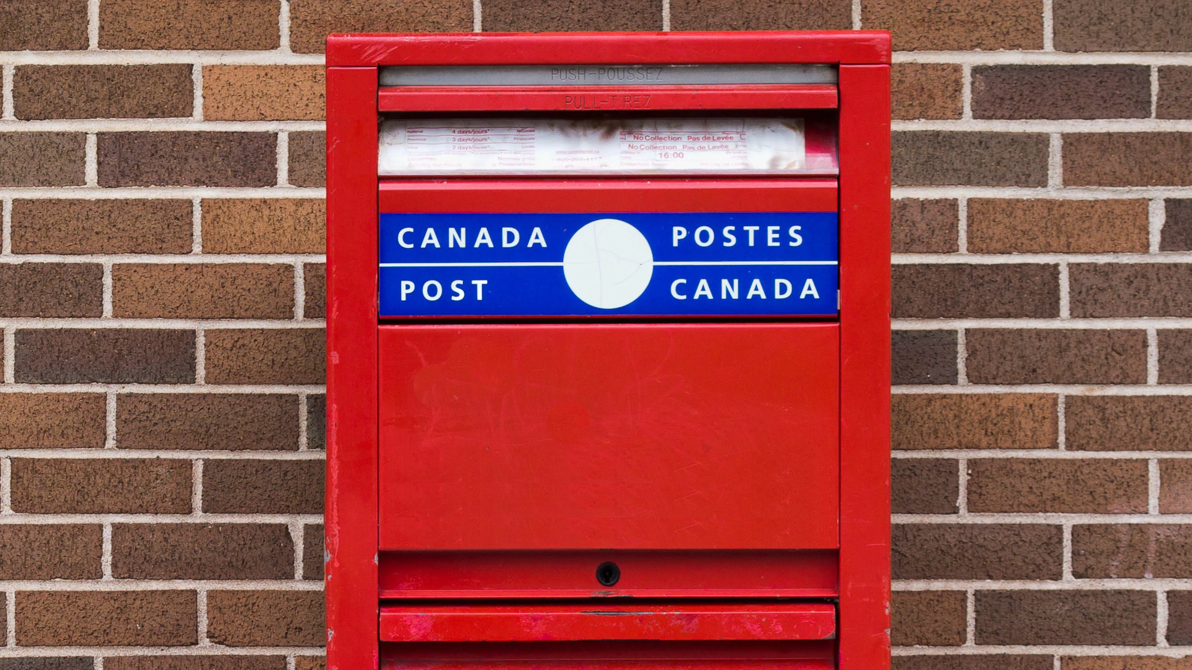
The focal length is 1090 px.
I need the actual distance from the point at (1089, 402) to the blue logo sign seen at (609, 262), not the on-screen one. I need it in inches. 25.3 in
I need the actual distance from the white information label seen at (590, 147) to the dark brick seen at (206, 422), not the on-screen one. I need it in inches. 23.2 in
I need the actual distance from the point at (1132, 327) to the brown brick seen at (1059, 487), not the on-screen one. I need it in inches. 7.7 in
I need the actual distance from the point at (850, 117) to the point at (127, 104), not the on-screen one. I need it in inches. 31.7 in
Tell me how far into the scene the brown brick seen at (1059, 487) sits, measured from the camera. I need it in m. 1.206 m
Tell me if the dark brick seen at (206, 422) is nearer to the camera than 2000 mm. yes
